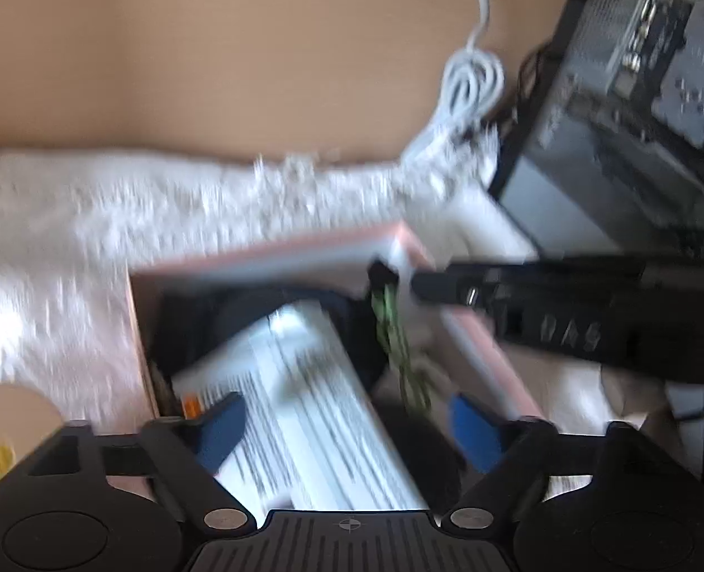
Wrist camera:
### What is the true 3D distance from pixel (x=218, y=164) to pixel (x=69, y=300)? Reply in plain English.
That's roughly 0.153 meters.

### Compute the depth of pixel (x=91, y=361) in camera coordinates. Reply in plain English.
About 0.232 meters from the camera.

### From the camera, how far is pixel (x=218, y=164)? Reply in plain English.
It's roughly 0.303 meters from the lens.

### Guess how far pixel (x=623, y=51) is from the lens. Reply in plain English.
About 0.308 meters from the camera.

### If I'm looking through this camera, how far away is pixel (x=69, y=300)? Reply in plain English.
Roughly 0.234 meters.

